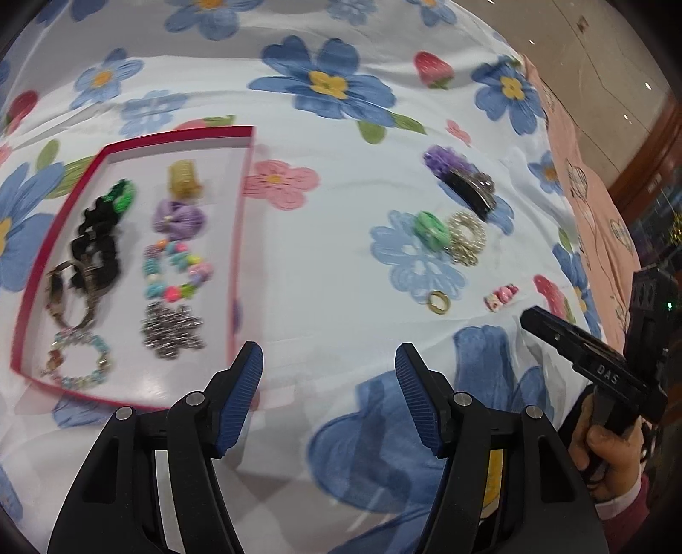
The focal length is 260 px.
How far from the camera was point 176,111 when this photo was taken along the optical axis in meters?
0.279

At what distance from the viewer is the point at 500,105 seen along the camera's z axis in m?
0.463

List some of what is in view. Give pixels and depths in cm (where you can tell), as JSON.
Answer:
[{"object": "pastel bead bracelet", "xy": [79, 360]}, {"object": "purple scrunchie", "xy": [179, 218], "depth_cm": 18.9}, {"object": "flower-and-strawberry printed bedsheet", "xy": [341, 264], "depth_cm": 22.1}, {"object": "red-rimmed tray", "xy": [241, 238], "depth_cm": 20.8}, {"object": "multicolour bead bracelet", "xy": [177, 270]}, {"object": "black scrunchie", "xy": [94, 247]}]

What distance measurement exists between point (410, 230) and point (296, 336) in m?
0.167

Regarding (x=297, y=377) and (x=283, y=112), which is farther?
(x=283, y=112)

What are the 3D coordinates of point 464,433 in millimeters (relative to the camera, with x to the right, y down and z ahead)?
(37, 42, 55)

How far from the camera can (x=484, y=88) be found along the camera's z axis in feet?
1.500

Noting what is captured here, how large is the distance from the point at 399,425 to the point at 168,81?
53.3 centimetres

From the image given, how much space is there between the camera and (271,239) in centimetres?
21.6

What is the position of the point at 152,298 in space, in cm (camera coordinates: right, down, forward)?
(-13.2, 1.3, 16.5)

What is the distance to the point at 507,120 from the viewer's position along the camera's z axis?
474 mm

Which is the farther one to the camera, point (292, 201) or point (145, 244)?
point (292, 201)

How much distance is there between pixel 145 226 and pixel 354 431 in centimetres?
23.7

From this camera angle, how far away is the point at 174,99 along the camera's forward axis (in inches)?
10.86

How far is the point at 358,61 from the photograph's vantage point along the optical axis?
1.331ft

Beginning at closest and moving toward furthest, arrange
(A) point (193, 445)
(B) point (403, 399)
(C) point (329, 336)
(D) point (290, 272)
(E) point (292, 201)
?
(A) point (193, 445) < (B) point (403, 399) < (C) point (329, 336) < (D) point (290, 272) < (E) point (292, 201)

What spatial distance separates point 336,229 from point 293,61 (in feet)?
1.290

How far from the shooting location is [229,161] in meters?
0.258
